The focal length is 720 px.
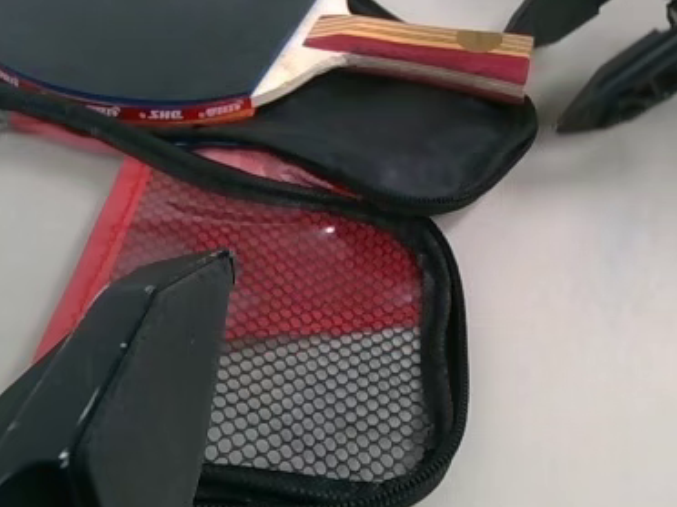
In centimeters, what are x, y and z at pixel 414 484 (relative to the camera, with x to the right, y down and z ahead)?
(2.0, 5.9, 18.5)

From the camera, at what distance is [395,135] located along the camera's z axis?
0.922 ft

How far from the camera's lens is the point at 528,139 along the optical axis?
11.20 inches

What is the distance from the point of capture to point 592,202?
278mm

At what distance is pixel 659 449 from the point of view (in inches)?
8.13

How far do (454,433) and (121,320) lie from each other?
0.137m

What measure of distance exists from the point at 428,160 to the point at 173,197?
0.094 meters

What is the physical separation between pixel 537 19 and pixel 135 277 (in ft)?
0.938

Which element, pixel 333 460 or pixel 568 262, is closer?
pixel 333 460

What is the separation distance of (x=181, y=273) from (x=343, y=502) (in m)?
0.110

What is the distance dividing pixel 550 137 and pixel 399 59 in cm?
7.4

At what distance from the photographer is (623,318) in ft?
0.786

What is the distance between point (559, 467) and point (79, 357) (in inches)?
6.64

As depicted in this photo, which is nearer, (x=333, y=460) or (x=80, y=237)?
(x=333, y=460)

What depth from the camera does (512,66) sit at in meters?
0.286

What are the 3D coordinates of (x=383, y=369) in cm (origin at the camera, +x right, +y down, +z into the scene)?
(1.3, 3.4, 21.3)

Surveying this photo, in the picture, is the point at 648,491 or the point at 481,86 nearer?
the point at 648,491

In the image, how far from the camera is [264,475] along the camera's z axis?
0.603 feet

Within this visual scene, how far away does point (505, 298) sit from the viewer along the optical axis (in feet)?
0.810

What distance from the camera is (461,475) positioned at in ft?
0.668

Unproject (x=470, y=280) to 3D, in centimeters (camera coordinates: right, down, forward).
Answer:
(4.7, 1.0, 25.3)
